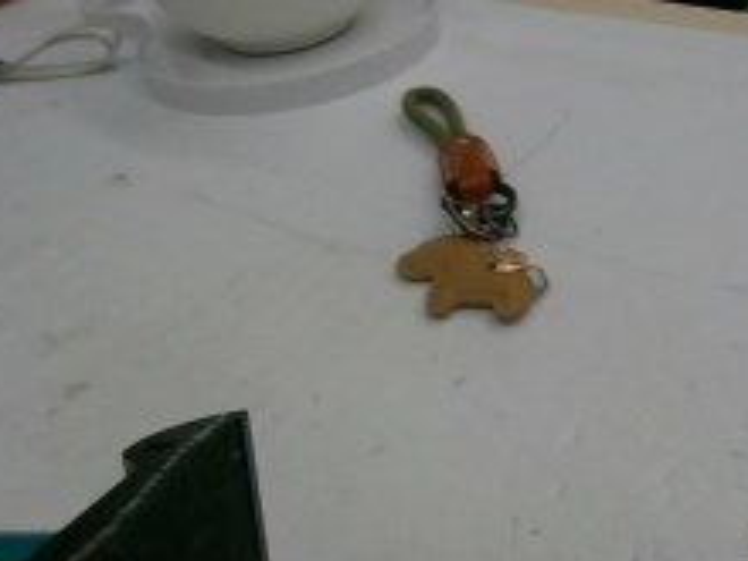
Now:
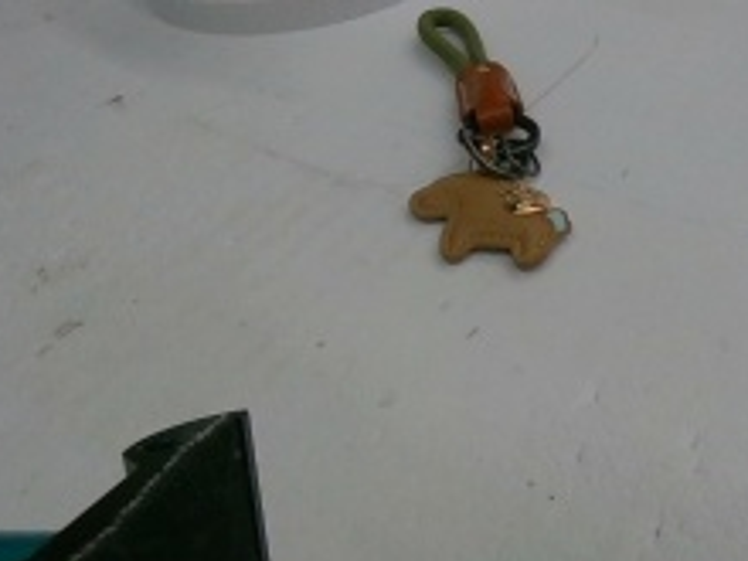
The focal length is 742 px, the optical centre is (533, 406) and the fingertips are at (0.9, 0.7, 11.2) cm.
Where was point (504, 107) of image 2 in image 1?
[483, 175]
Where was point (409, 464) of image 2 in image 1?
[401, 505]
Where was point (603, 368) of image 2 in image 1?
[581, 412]
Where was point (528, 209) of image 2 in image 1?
[508, 267]
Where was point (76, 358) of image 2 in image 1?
[84, 417]
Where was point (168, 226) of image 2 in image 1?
[170, 292]
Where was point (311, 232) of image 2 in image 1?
[305, 295]
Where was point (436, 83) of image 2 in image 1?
[420, 154]
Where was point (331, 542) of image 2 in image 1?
out of view
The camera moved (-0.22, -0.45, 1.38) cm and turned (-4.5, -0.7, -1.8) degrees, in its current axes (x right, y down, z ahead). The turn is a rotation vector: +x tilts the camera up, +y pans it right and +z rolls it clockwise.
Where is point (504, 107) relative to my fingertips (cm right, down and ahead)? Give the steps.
In image 1: (483, 175)
Lens distortion: small
Corrected for the turn = (483, 175) rotated by (4.5, 0.7, 1.8) degrees = (499, 108)
Parallax in x = 499 - 504 = -5 px, too small to triangulate
Depth ≈ 26.7 cm
Right of the camera = (x - centre x) · depth / focal length = (504 - 533) · 26.7 / 742 = -1.0 cm
Down from the camera = (y - centre y) · depth / focal length = (107 - 406) · 26.7 / 742 = -10.8 cm
Offset = (right, down, depth) - fingertips = (-1.0, -10.8, 26.7) - (0.9, 0.7, 11.2) = (-1.9, -11.5, 15.5) cm
If I closed now, would that point be between the fingertips? no
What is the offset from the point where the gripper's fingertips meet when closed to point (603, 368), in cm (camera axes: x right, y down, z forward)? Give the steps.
In image 1: (581, 412)
Lens distortion: small
Corrected for the turn = (581, 412) rotated by (4.5, 0.7, 1.8) degrees = (591, 355)
Parallax in y = 355 - 368 = -13 px
Pixels from centre = 355 - 406 = -51 px
Depth = (focal length · move down - pixels from centre · move ahead) / parallax = (742 · (-0.45) - (-51) · 1.38) / (-13) = (-333.9 - (-70.38)) / (-13) = -263.52 / (-13) = 20.3 cm
Right of the camera = (x - centre x) · depth / focal length = (603 - 533) · 20.3 / 742 = 1.9 cm
Down from the camera = (y - centre y) · depth / focal length = (368 - 406) · 20.3 / 742 = -1.0 cm
Offset = (right, down, depth) - fingertips = (1.9, -1.0, 20.3) - (0.9, 0.7, 11.2) = (1.0, -1.7, 9.1) cm
If I closed now, would that point be between the fingertips? no
